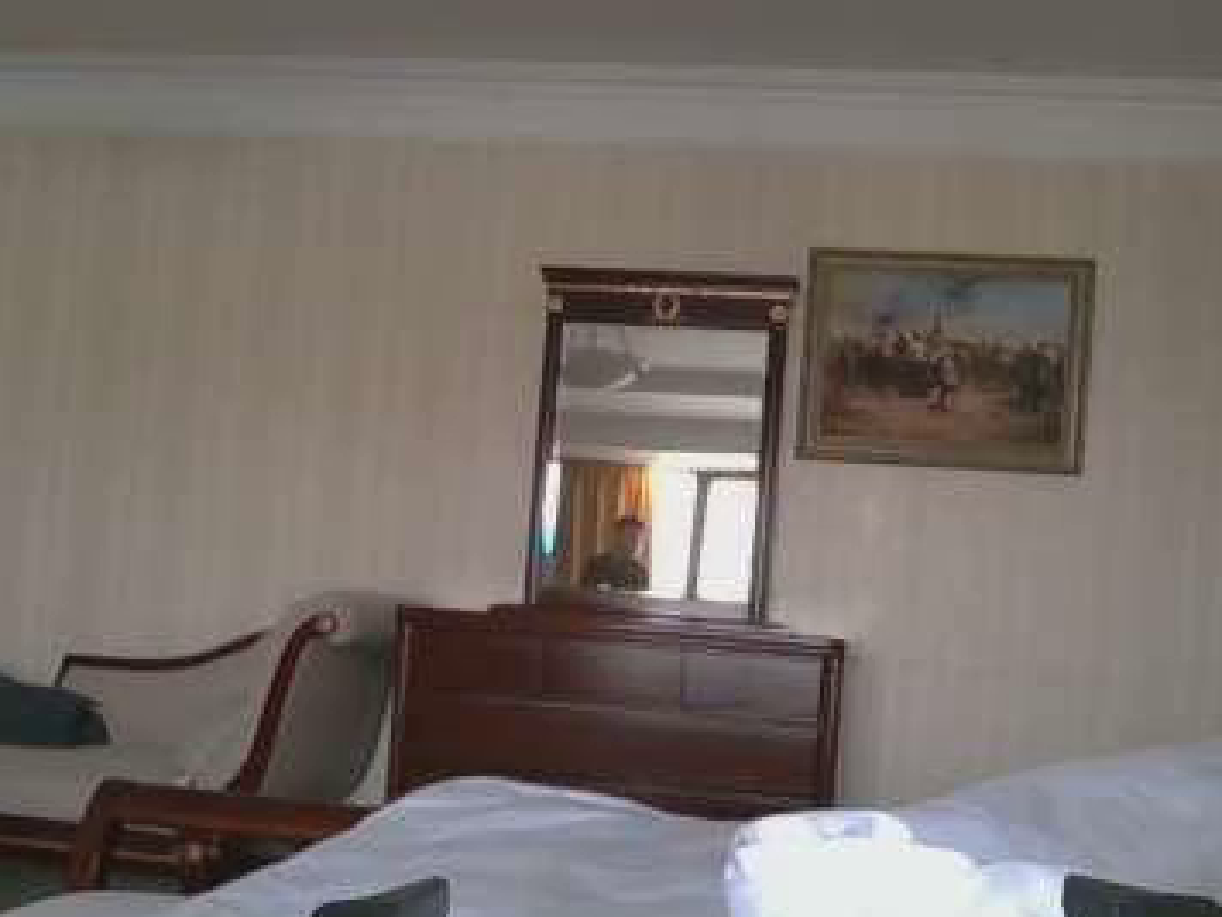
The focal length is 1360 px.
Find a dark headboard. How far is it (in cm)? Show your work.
Location: (667, 712)
Opposite edges: (398, 696), (836, 725)
Apparent size = √((836 - 398)² + (725 - 696)²) = 439 px
Actual size ≈ 109.0 cm
Depth = focal length × actual size / apparent size = 1360 × 109.0 / 439 = 337.7 cm
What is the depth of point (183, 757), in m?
3.31
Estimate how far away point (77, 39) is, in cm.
382.7
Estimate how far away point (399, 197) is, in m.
3.87
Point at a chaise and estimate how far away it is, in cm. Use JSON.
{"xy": [272, 712], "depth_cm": 315.7}
